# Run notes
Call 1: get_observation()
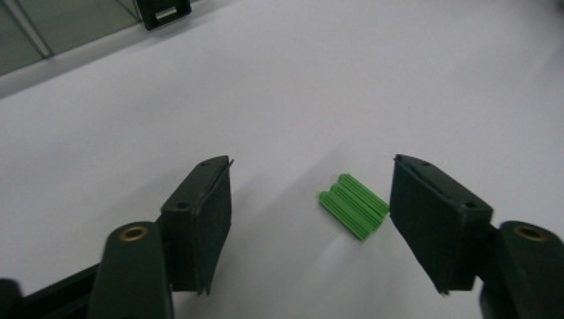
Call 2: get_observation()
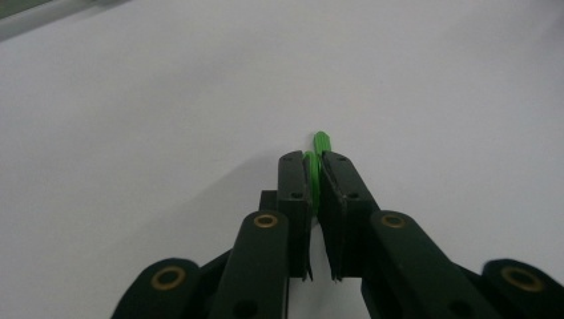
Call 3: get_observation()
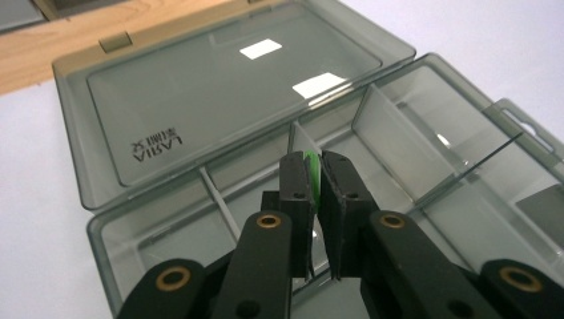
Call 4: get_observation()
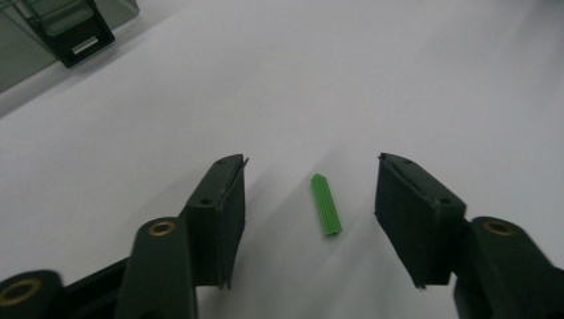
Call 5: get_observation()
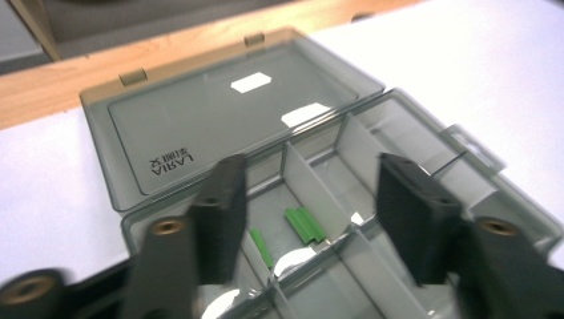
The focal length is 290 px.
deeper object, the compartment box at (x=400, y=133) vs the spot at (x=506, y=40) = the spot at (x=506, y=40)
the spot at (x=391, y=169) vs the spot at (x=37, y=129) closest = the spot at (x=391, y=169)
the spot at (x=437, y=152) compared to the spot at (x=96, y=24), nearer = the spot at (x=437, y=152)
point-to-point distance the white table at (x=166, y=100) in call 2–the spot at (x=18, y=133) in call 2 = 0.055 metres
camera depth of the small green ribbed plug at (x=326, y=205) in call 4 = 0.119 metres
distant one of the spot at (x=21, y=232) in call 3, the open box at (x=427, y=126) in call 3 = the open box at (x=427, y=126) in call 3
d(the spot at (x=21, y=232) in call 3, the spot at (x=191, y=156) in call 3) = 0.098 metres
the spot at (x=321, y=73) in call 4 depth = 0.155 metres
